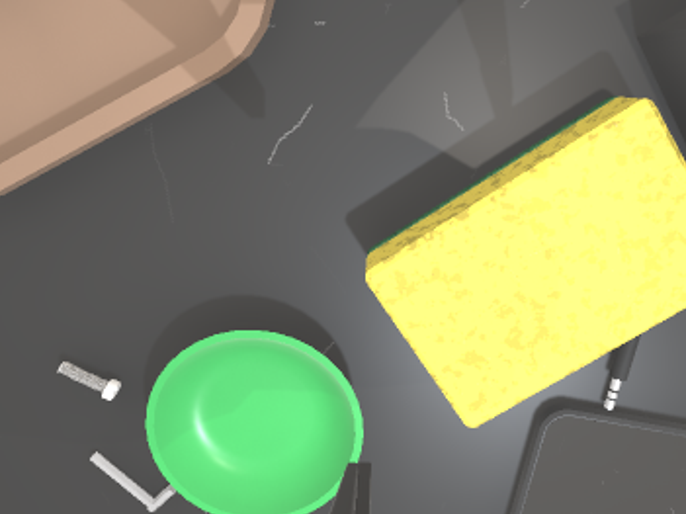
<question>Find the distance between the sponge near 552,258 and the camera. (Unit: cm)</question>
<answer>19.7</answer>
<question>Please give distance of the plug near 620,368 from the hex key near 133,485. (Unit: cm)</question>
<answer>20.2</answer>
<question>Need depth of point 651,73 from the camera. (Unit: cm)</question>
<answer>20.7</answer>
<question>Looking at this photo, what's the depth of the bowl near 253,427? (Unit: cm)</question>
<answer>25.1</answer>
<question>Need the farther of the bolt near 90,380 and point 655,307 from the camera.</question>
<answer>bolt near 90,380</answer>
